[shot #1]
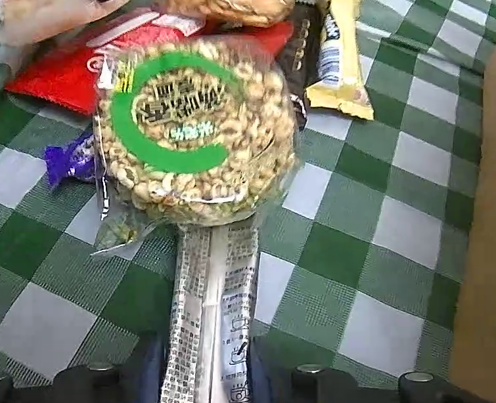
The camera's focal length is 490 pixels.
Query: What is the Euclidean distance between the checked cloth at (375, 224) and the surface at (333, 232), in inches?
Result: 0.9 in
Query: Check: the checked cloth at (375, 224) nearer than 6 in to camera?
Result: no
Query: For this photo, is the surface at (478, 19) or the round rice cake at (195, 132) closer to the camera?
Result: the round rice cake at (195, 132)
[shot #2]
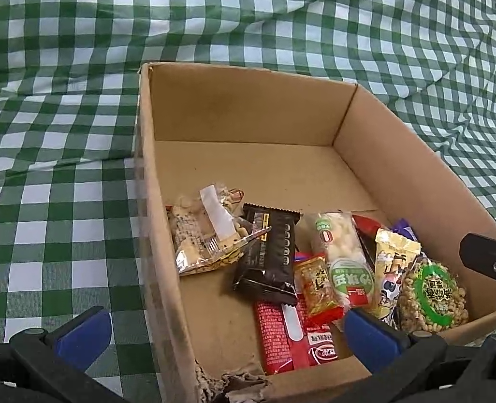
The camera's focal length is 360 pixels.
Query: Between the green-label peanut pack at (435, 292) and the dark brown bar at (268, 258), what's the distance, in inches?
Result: 6.0 in
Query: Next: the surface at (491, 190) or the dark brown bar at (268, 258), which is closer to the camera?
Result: the dark brown bar at (268, 258)
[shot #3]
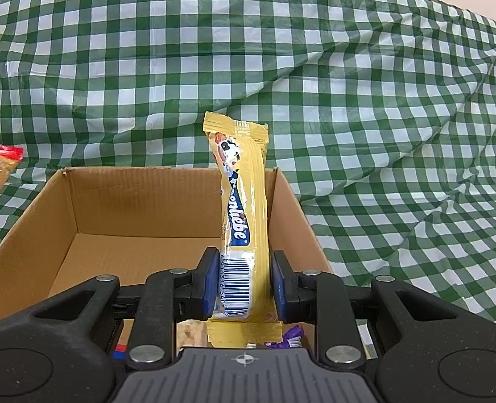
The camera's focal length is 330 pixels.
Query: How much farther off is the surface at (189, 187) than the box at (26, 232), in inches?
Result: 4.9 in
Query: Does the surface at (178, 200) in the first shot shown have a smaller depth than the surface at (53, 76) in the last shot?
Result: yes
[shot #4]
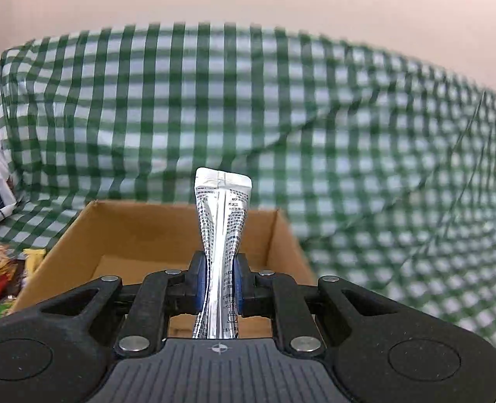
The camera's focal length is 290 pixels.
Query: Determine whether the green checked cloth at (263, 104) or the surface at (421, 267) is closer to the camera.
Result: the surface at (421, 267)
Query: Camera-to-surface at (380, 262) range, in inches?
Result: 21.2 in
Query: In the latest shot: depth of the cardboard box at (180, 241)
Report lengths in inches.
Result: 16.6 in
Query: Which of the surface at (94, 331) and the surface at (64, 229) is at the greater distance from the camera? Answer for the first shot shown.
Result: the surface at (64, 229)
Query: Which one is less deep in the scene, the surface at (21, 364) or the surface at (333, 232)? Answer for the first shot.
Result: the surface at (21, 364)
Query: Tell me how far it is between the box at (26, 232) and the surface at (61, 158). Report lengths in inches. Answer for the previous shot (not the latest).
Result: 14.2 in
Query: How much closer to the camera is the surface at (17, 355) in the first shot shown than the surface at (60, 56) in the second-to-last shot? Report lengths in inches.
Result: 14.9 in
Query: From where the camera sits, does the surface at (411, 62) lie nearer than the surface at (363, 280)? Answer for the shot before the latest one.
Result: no
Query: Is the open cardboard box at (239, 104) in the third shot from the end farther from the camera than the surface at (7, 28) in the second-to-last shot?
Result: no
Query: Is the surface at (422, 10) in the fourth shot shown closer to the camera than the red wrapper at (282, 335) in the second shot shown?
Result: no
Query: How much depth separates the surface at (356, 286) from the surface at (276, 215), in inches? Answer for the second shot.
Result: 2.8 in
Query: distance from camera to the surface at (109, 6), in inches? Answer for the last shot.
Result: 24.0 in
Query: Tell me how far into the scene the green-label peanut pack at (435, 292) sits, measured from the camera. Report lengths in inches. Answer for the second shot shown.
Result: 10.8 in
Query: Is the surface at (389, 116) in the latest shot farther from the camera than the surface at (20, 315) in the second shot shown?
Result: yes
